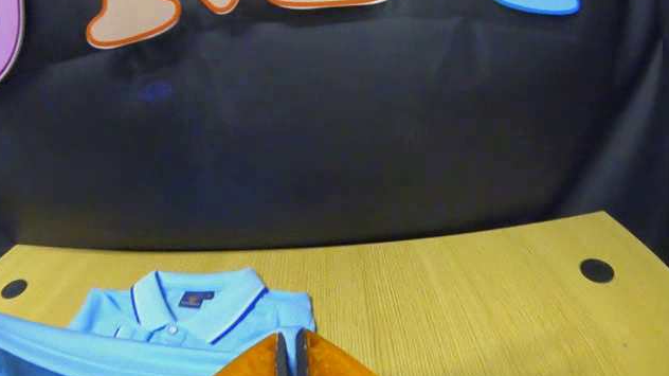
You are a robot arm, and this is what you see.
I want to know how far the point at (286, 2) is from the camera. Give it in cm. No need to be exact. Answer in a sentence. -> In camera coordinates, the point at (286, 2) has a depth of 31cm.
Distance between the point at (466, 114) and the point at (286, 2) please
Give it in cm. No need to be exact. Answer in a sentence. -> The point at (466, 114) and the point at (286, 2) sit about 26cm from each other.
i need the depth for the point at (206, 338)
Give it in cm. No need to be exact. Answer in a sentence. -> From the lens, the point at (206, 338) is about 29cm away.
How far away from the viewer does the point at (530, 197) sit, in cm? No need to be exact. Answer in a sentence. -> The camera is separated from the point at (530, 197) by 46cm.
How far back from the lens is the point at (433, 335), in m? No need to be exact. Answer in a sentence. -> The camera is separated from the point at (433, 335) by 0.28m.
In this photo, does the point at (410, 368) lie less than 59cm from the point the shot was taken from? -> yep
